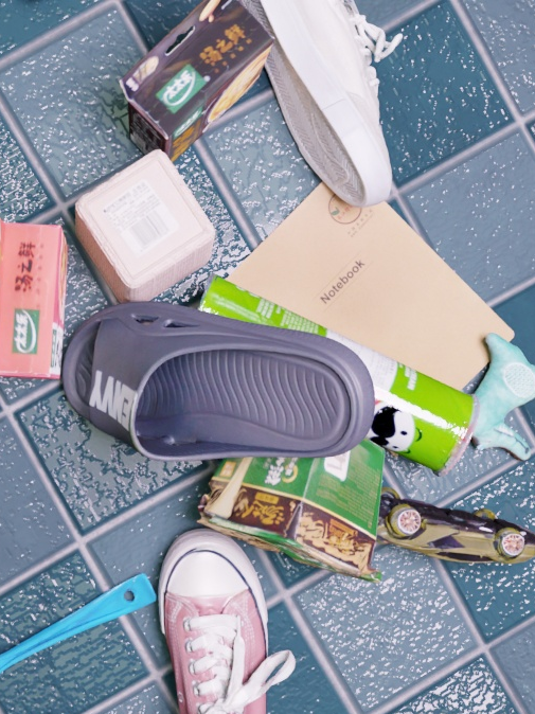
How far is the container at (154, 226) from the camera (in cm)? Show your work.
Opposite edges: (110, 177), (178, 282)
Real span across the view ≈ 9.7 cm
Span in the image = √((178 − 110)² + (282 − 177)²) = 125 px
Focal length ≈ 970 px
Distance = focal length × real span / span in the image = 970 × 9.7 / 125 = 75.3 cm
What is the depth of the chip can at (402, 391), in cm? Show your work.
Opposite edges: (200, 308), (470, 436)
Real span across the view ≈ 23.8 cm
Span in the image = √((470 − 200)² + (436 − 308)²) = 299 px
Distance = focal length × real span / span in the image = 970 × 23.8 / 299 = 77.2 cm
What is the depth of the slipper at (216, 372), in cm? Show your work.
Opposite edges: (63, 360), (370, 427)
Real span across the view ≈ 22.8 cm
Span in the image = √((370 − 63)² + (427 − 360)²) = 314 px
Distance = focal length × real span / span in the image = 970 × 22.8 / 314 = 70.4 cm
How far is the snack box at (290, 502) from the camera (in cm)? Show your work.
Opposite edges: (198, 508), (379, 508)
Real span across the view ≈ 14.0 cm
Span in the image = 379 − 198 = 181 px
Distance = focal length × real span / span in the image = 970 × 14.0 / 181 = 75.0 cm
